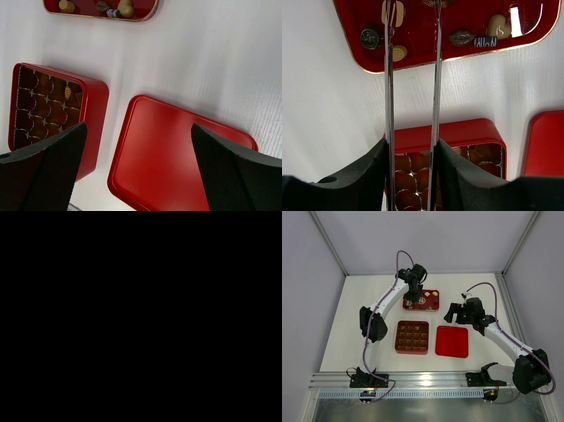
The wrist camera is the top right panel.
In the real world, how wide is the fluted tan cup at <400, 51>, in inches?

0.7 in

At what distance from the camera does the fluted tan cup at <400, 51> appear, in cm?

23.6 cm

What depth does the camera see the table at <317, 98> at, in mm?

297 mm

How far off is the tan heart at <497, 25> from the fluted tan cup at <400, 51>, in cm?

11.7 cm

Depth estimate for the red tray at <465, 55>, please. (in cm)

23.0 cm

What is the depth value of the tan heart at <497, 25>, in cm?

21.9 cm

